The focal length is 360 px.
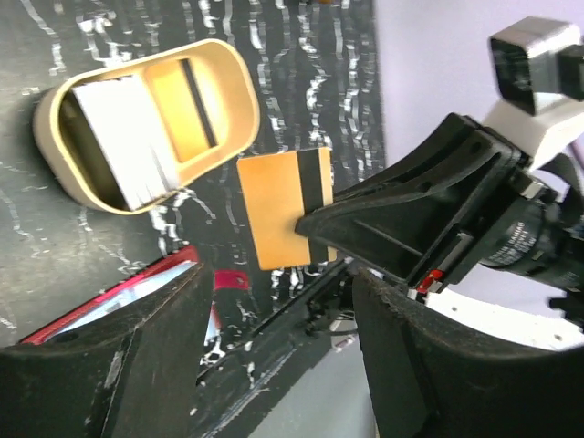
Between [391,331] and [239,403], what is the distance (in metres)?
0.406

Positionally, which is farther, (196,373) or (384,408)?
(196,373)

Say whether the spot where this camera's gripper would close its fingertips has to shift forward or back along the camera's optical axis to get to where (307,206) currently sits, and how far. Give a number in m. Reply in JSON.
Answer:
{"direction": "forward", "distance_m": 0.074}

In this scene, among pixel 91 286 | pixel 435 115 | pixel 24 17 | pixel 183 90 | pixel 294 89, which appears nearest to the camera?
pixel 24 17

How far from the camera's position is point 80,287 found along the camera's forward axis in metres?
0.280

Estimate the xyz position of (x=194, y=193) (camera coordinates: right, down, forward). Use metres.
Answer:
(-0.092, -0.028, 0.362)

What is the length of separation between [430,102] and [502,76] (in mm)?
528

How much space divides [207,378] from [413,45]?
66.1cm

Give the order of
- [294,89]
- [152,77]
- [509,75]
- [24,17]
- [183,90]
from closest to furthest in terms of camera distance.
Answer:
[509,75]
[24,17]
[152,77]
[183,90]
[294,89]

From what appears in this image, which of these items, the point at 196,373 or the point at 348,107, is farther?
the point at 348,107

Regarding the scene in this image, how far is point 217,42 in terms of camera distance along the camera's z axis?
315mm

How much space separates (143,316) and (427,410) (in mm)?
65

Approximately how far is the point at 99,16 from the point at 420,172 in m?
0.268

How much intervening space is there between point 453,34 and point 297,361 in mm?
614

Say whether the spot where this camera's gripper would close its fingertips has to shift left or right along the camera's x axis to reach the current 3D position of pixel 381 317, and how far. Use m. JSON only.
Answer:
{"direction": "right", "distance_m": 0.029}

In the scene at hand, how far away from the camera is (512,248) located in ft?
0.717

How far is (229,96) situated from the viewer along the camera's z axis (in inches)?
14.21

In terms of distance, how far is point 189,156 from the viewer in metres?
0.343

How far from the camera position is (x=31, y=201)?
0.250 m

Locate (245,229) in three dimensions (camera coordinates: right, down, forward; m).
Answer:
(-0.048, 0.009, 0.422)

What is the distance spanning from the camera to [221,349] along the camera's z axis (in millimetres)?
406

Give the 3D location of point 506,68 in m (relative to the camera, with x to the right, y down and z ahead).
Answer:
(0.123, -0.085, 0.197)

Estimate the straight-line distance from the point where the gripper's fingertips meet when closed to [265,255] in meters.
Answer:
0.090

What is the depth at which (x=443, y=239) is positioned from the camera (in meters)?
0.210

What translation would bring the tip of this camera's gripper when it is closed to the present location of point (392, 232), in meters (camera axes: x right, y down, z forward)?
(0.068, -0.012, 0.071)

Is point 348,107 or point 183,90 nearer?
point 183,90

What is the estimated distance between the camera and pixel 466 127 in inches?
7.95
